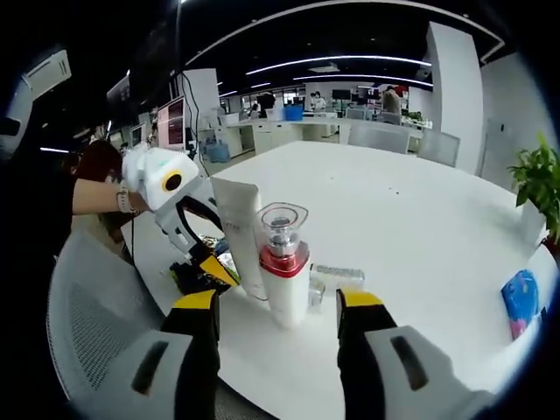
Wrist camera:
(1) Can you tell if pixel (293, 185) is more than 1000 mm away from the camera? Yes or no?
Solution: no
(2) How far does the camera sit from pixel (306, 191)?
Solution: About 53.5 cm from the camera.
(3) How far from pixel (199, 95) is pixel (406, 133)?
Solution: About 467.9 cm.
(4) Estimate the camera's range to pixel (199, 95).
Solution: Approximately 372.3 cm.
